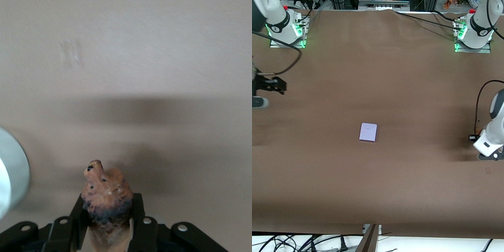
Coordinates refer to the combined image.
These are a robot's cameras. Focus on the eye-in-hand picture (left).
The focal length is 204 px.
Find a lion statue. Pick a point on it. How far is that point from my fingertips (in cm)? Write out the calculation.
Where the fingertips would meet: at (110, 205), depth ~ 16.4 cm
Lion statue: at (105, 197), depth ~ 12.8 cm
Ahead = object depth - fingertip depth = 12.8 - 16.4 = -3.6 cm
Right of the fingertips ~ 0.0 cm
Down from the fingertips ~ -1.9 cm
Straight-line distance = sqrt(ahead**2 + right**2 + down**2) = sqrt((-3.6)**2 + 0.0**2 + (-1.9)**2) = 4.1 cm
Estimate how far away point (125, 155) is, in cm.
22.9
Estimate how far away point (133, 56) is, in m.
0.20
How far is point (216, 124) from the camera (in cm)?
20.9
